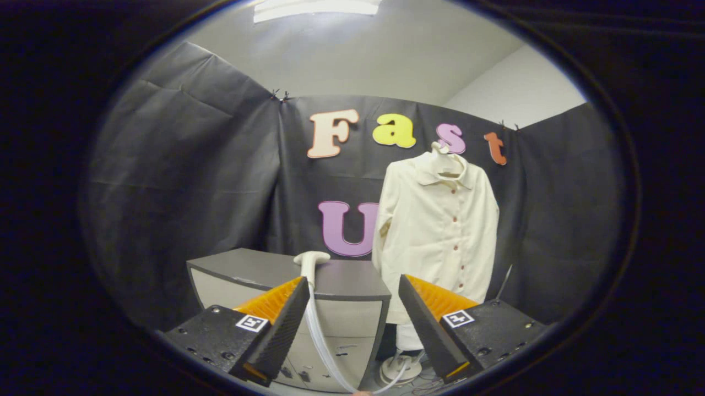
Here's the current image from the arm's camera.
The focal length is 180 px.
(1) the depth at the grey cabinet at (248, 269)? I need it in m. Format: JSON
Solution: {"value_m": 0.390}
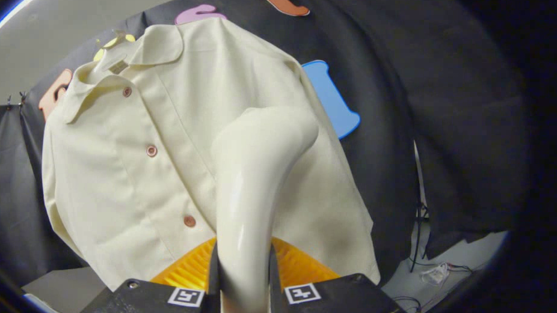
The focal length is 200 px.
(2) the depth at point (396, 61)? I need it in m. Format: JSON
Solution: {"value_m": 0.609}
